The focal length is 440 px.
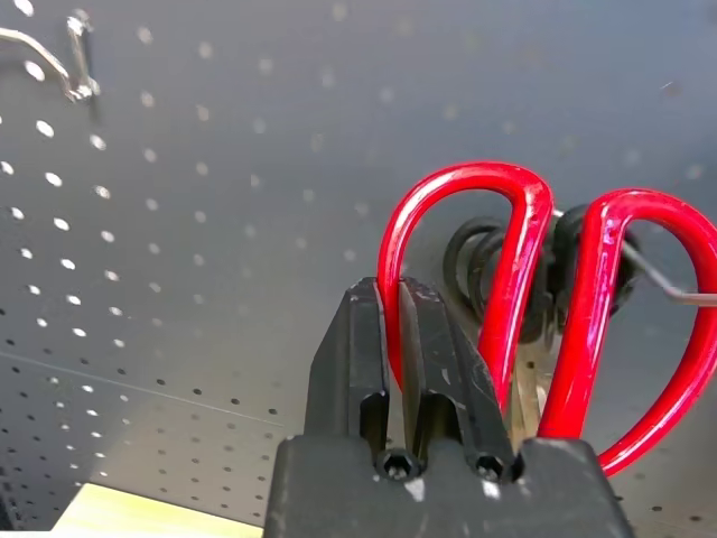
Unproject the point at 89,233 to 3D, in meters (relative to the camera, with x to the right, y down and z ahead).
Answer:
(-0.132, -0.018, 0.217)

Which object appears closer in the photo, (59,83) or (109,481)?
(59,83)

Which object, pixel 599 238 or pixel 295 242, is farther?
pixel 295 242

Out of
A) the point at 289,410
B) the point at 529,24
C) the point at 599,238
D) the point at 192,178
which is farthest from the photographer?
the point at 289,410

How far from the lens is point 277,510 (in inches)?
2.14

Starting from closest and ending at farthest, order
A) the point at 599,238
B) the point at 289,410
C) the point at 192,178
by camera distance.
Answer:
1. the point at 599,238
2. the point at 192,178
3. the point at 289,410

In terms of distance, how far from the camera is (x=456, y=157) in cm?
17.6

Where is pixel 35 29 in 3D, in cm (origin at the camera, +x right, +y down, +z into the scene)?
(-12.6, -9.4, 17.3)

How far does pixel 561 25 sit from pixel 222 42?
0.122 meters

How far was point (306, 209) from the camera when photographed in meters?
0.196

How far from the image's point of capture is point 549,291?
16.2cm

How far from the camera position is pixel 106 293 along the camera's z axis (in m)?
0.233

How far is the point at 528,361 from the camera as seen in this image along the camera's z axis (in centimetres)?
19.4

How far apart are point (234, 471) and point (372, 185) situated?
21.6cm

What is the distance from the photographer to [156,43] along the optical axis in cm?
17.0

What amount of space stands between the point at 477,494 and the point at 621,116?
158 mm

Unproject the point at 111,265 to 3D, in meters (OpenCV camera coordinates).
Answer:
(-0.125, -0.002, 0.224)

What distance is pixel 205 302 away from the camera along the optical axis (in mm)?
228

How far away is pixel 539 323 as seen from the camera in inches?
6.68

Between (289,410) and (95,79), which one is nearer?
(95,79)

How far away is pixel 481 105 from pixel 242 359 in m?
0.174

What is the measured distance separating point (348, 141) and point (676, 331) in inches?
6.79
